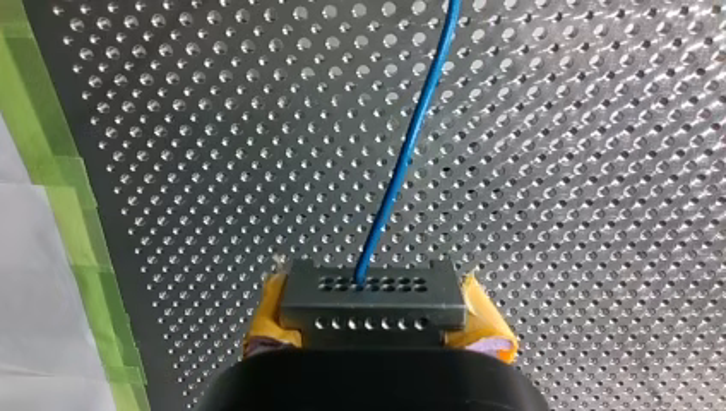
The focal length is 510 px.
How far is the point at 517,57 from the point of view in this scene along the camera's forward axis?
356mm

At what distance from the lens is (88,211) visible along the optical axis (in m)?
0.443

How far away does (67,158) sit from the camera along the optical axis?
419 mm

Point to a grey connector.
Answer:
[374,300]

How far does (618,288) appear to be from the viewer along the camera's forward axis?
1.468 feet

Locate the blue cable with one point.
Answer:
(410, 146)

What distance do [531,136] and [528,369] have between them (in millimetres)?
240

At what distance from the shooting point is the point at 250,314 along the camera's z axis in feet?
1.612

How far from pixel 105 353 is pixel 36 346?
0.080 metres

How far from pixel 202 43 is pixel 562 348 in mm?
406

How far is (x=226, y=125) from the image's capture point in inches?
15.57

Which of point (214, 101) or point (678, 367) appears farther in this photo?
point (678, 367)

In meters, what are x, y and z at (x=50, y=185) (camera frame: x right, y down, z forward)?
(-0.263, -0.029, 0.433)

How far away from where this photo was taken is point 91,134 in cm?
40.7

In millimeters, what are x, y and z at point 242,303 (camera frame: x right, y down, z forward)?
(-116, 79, 486)

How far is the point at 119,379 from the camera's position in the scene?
0.549 m

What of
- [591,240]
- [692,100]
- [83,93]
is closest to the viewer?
[692,100]

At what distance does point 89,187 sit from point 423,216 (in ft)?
0.916

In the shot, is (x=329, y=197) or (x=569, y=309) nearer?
(x=329, y=197)
